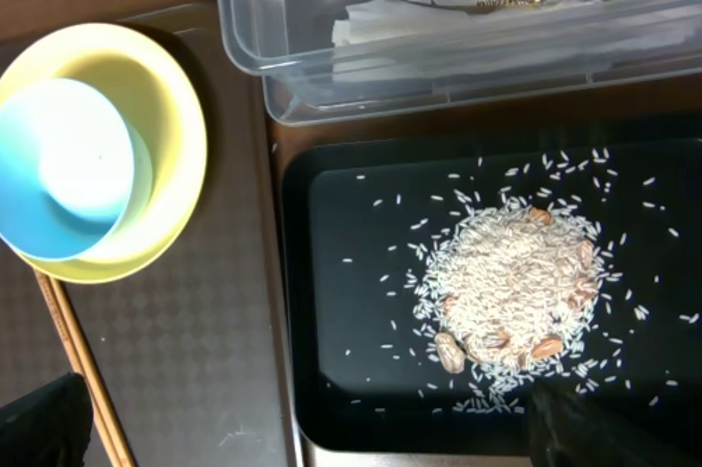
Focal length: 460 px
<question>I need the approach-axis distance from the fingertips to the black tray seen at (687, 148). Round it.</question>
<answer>The remaining forward travel before the fingers are even with the black tray seen at (687, 148) is 0.20 meters.</answer>
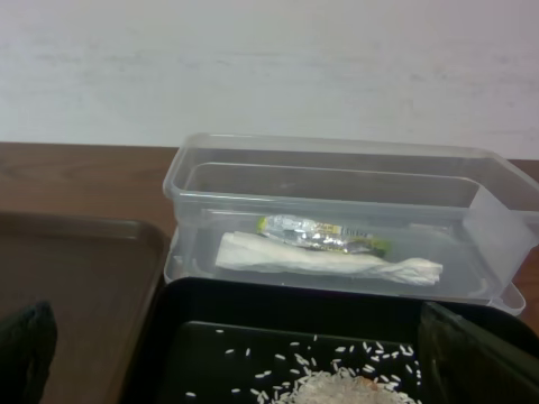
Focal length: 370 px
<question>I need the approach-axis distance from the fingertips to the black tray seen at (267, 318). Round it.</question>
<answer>The remaining forward travel before the fingers are even with the black tray seen at (267, 318) is 0.16 meters.</answer>
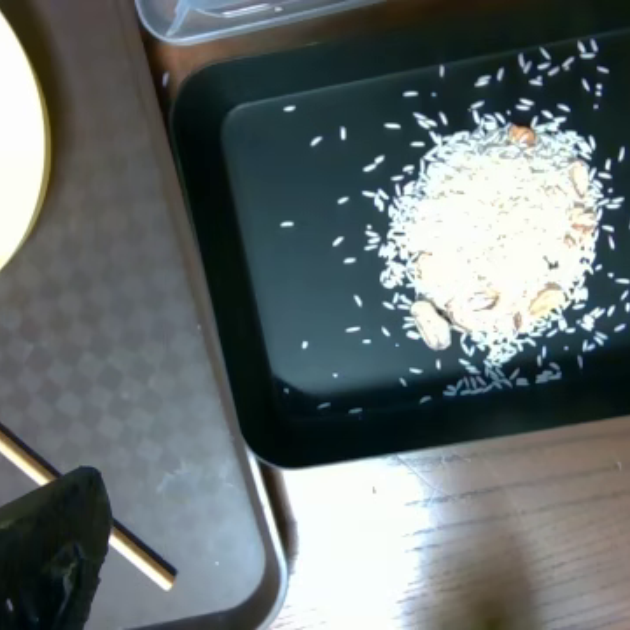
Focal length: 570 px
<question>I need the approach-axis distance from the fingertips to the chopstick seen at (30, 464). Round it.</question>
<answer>The remaining forward travel before the fingers are even with the chopstick seen at (30, 464) is 0.17 meters.</answer>
